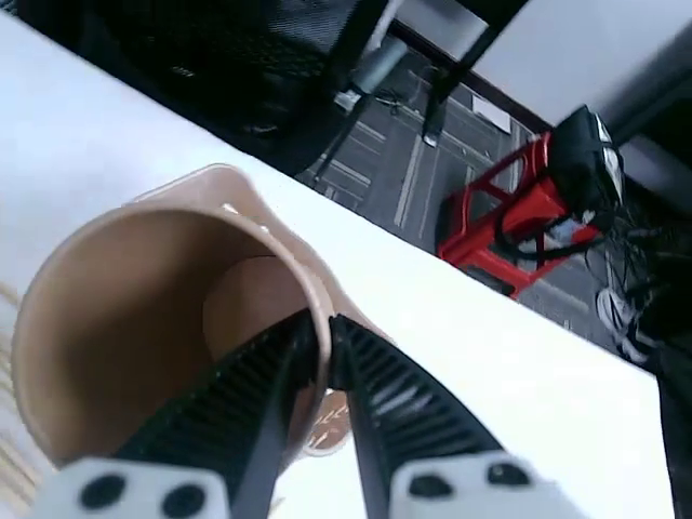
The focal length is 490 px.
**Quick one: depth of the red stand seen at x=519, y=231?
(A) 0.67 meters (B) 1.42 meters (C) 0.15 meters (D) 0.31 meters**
(B) 1.42 meters

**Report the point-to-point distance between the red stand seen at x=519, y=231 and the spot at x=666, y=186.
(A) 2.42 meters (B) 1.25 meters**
(B) 1.25 meters

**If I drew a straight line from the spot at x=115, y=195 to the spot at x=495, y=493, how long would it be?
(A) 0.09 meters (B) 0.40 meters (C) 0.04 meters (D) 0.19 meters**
(B) 0.40 meters

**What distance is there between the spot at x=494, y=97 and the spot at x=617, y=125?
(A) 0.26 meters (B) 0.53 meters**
(B) 0.53 meters

